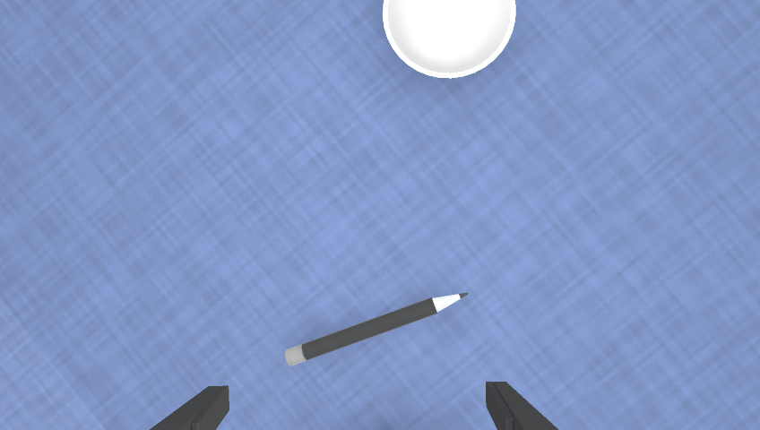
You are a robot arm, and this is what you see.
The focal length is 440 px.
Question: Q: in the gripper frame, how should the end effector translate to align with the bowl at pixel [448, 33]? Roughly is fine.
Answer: Right: 0.05m and up: 0.17m.

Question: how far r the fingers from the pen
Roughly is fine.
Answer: 0.13m.

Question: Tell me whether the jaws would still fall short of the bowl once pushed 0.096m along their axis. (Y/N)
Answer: Y.

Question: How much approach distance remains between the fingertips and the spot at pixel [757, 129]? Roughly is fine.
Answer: 0.13m.

